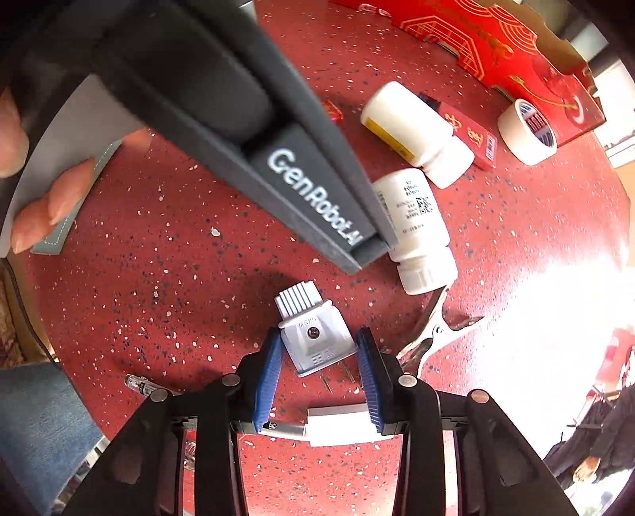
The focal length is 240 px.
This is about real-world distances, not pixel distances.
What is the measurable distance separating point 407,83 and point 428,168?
10.2 centimetres

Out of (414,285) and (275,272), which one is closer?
(414,285)

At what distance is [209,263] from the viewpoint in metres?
0.15

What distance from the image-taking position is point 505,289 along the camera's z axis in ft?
0.48

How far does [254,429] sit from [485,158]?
8.23 inches

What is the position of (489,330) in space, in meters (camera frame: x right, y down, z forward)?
(0.126, 0.044, 0.146)

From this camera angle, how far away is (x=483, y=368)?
144 millimetres

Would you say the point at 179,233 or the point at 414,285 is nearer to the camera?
the point at 414,285

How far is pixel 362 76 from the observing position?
15.7 centimetres

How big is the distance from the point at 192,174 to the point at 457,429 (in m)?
0.20

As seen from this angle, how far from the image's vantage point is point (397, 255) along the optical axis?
0.13 m

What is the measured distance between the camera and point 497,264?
0.489ft

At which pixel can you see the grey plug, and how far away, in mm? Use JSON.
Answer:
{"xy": [314, 337], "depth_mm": 113}

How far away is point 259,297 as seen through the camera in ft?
0.48

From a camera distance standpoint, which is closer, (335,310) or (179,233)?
(335,310)

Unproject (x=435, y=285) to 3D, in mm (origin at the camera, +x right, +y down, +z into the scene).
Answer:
(63, 8, 123)

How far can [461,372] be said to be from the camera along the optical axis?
0.474 feet

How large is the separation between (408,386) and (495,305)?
5.14 inches
